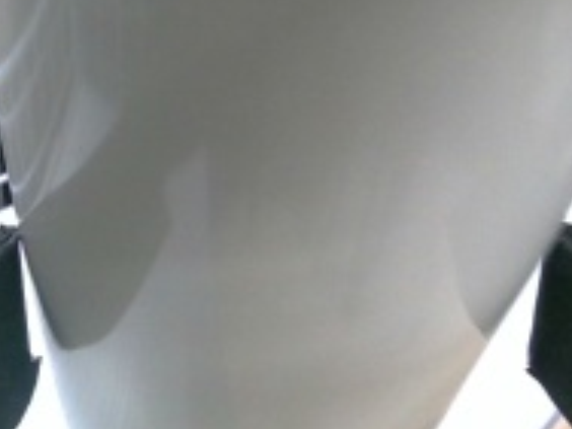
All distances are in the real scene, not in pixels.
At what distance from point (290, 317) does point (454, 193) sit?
2.1cm

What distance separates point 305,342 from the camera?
0.241ft

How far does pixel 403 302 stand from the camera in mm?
86

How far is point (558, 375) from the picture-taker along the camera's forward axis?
94 millimetres

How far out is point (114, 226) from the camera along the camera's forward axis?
0.071 meters

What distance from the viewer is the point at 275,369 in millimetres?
74

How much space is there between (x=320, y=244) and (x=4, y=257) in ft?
0.146

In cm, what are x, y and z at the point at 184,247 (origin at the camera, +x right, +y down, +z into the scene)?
(-1.1, 0.4, 7.2)

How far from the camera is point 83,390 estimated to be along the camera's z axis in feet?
0.284

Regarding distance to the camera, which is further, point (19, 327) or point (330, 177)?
point (19, 327)

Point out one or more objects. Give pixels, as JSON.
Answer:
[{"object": "tumbler", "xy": [287, 159]}]

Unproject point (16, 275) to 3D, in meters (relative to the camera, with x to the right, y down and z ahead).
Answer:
(-0.036, 0.008, 0.086)

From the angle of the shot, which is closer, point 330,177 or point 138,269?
point 330,177

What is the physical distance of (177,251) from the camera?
0.073 meters

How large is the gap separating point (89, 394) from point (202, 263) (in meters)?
0.030

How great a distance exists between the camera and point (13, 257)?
0.085 metres
